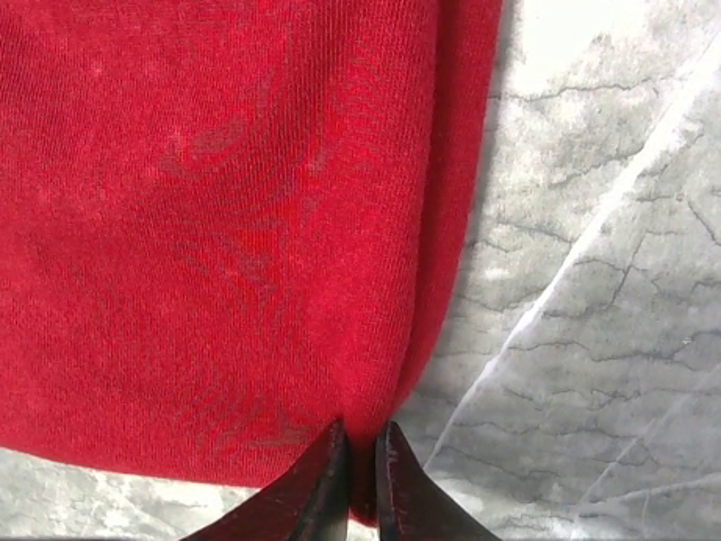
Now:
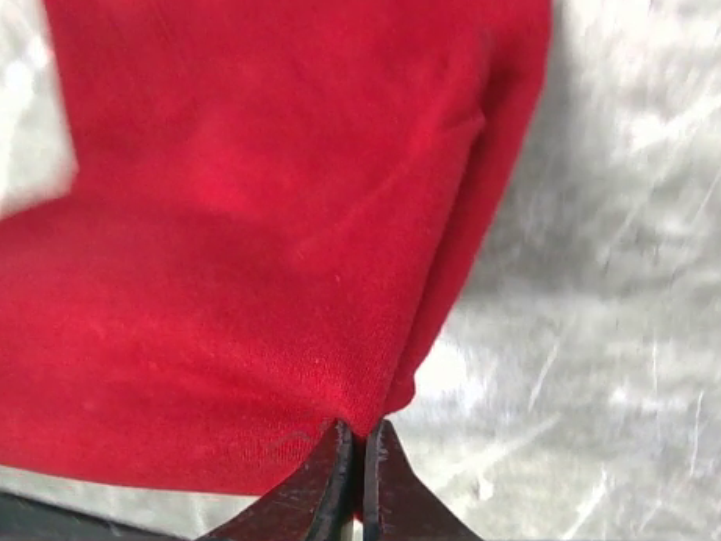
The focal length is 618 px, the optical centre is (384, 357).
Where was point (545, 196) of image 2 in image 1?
[606, 500]
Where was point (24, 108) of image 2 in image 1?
out of view
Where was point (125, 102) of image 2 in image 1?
out of view
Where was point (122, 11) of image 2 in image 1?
out of view
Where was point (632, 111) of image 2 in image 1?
out of view
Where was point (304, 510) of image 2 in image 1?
on the gripper
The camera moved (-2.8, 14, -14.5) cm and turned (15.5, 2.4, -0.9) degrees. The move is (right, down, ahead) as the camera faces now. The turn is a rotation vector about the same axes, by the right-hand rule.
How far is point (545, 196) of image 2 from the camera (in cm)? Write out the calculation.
Same point in image 1: (606, 500)
Lens distortion: small
Corrected for the turn = (606, 500) rotated by (-15.5, -2.4, 0.9) degrees = (595, 693)
Disparity in y = 693 - 196 = 497 px
Pixels from centre = 693 - 357 = 336 px
Depth = (focal length * move down - pixels from centre * move ahead) / disparity = (618 * 14 - 336 * (-14.5)) / 497 = (8652 - (-4872)) / 497 = 13524 / 497 = 27.2 cm
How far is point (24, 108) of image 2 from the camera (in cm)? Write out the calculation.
Same point in image 1: out of view, so can't triangulate
Depth ~ 35.0 cm
